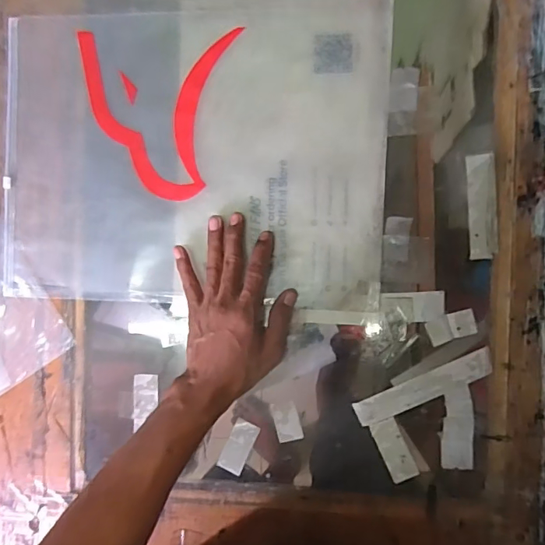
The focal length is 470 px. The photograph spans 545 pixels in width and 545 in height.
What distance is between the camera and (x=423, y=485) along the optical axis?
0.465 metres

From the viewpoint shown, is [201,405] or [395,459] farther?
[395,459]

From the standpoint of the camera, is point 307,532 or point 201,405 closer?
point 201,405

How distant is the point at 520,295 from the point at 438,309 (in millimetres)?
75

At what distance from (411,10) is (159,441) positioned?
781mm

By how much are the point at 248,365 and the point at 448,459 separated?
0.726ft

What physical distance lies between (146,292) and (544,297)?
0.392 meters

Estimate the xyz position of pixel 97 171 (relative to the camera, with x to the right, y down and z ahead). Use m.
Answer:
(-0.185, -0.106, 0.498)

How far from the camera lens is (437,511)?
46.2cm

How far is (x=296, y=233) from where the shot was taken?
1.594ft

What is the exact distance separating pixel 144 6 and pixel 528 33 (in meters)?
0.374

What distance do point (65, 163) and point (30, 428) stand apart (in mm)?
291

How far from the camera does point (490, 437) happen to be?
1.518 feet

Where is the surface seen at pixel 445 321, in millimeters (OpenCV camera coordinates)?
(171, 49, 473)

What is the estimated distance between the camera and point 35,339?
1.666 ft

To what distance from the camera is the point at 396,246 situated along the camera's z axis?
0.473 m

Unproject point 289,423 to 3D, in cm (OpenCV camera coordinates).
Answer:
(1.7, 15.7, 48.4)

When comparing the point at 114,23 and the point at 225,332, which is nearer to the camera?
the point at 225,332

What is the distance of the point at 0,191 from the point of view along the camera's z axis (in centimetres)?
51.0

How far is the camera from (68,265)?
19.78 inches

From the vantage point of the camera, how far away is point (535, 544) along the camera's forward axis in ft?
1.480
